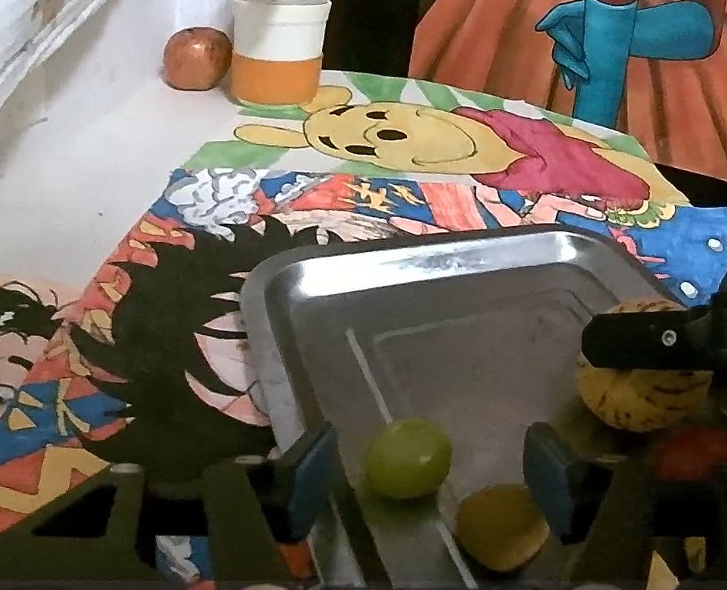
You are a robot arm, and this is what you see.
Quick sanity check: the spot at pixel (547, 281) more than 60 cm out from the camera? True or false?
false
Could you figure out which of the spot at pixel (483, 550) and the spot at pixel (473, 267) is farther away?
the spot at pixel (473, 267)
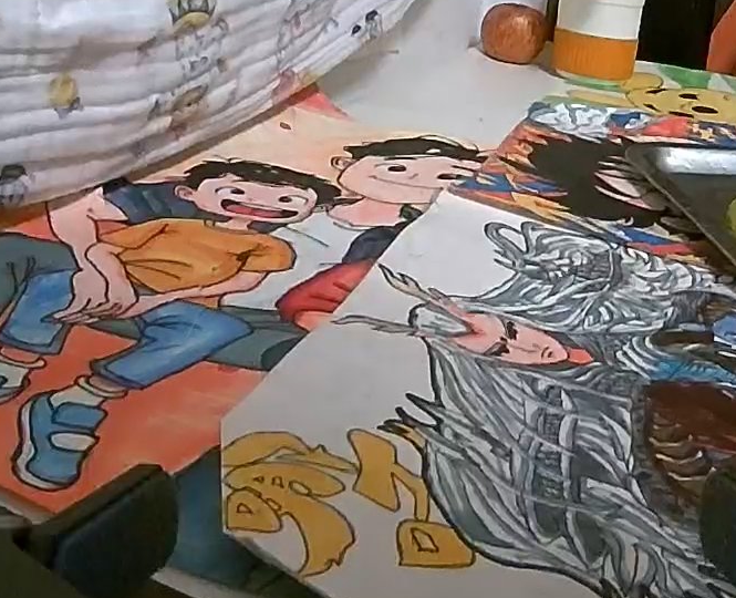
Quick sanity check: the spot at pixel (154, 422) more than 40 cm out from the camera? True or false?
false
Could you figure out which of the spot at pixel (573, 215) and the spot at pixel (51, 107) is farther away?
the spot at pixel (573, 215)
